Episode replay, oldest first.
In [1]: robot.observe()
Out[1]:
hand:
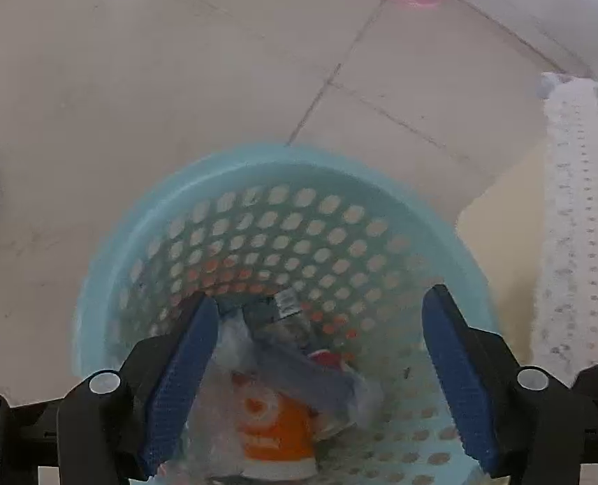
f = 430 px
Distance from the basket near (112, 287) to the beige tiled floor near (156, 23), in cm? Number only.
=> 76.3
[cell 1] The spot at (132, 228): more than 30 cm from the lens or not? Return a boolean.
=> False
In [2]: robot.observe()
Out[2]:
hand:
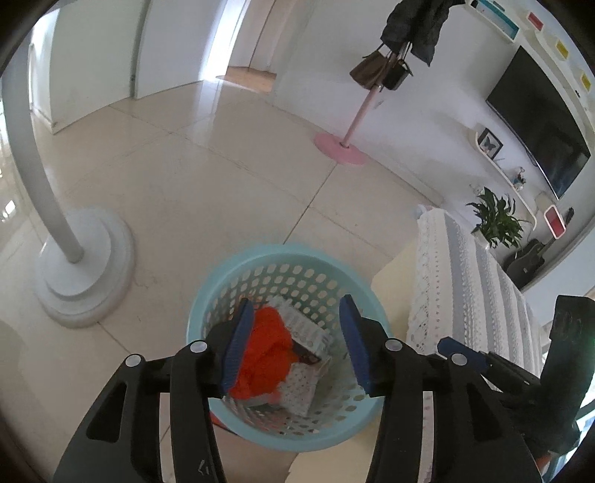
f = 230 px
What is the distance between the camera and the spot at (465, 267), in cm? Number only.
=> 36.4
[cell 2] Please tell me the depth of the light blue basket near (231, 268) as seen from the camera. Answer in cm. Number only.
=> 26.9
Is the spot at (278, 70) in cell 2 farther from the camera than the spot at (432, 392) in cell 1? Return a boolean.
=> True
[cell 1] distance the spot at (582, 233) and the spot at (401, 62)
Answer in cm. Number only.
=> 83.4
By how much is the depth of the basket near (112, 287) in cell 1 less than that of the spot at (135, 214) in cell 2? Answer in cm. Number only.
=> 38.0
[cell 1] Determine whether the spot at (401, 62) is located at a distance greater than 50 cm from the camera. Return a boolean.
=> True
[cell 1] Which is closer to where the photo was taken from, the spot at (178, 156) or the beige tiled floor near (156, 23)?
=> spot at (178, 156)
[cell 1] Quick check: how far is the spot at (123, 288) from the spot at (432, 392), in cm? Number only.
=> 23.4
